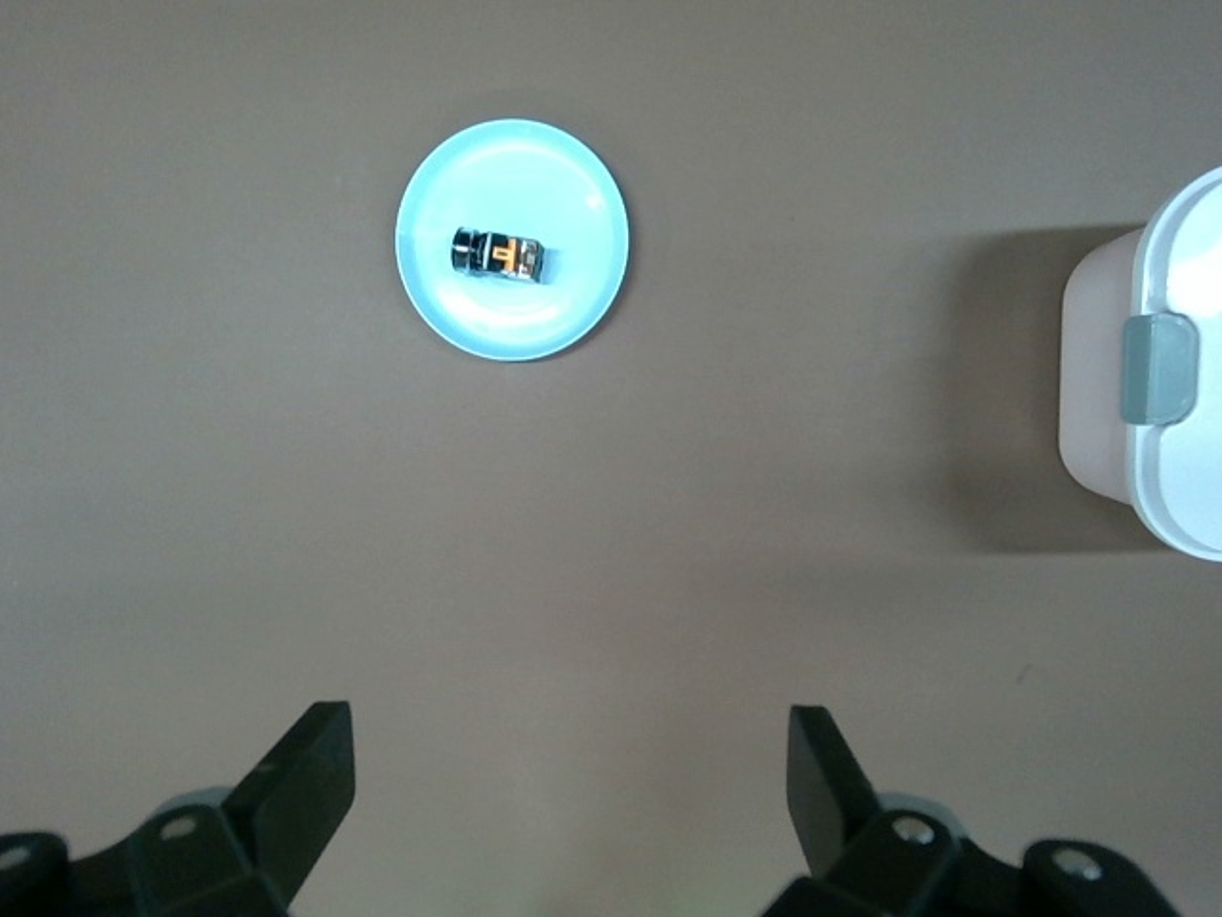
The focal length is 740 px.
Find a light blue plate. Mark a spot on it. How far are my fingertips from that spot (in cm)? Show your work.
Where the fingertips would meet: at (570, 746), depth: about 16.4 cm
Light blue plate: at (524, 180), depth: about 58.6 cm
Ahead = object depth - fingertip depth = 58.6 - 16.4 = 42.2 cm
Right of the fingertips: about -6.3 cm
Down from the fingertips: about -28.9 cm
Straight-line distance = sqrt(ahead^2 + right^2 + down^2) = sqrt(42.2^2 + (-6.3)^2 + (-28.9)^2) = 51.5 cm
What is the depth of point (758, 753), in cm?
63.6
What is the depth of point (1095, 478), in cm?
54.0
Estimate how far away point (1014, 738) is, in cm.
62.2
